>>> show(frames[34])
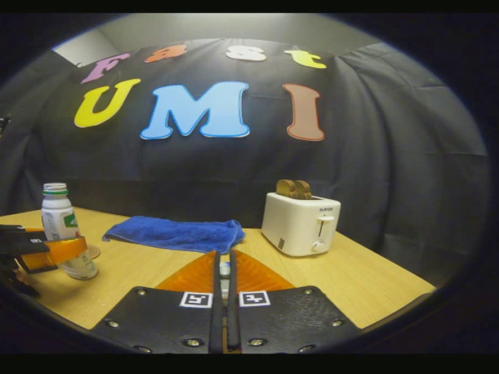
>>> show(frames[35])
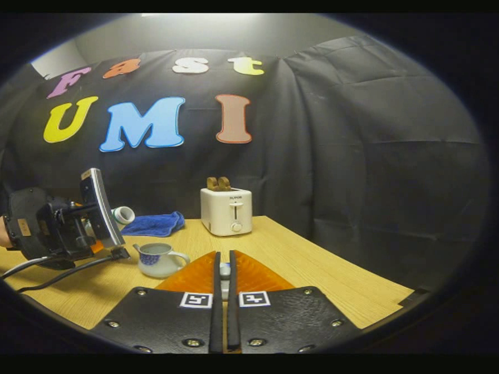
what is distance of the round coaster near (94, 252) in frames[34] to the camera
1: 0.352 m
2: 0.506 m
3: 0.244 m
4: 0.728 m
3
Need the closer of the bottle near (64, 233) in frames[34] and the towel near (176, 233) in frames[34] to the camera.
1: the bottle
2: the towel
1
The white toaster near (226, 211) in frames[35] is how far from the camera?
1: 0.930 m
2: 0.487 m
2
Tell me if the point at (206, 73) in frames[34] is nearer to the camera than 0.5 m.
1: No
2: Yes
1
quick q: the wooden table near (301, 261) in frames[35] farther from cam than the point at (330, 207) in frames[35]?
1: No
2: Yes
1
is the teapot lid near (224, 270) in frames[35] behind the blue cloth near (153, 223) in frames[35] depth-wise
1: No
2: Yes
1
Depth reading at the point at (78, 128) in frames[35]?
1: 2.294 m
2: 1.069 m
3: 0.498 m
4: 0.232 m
3
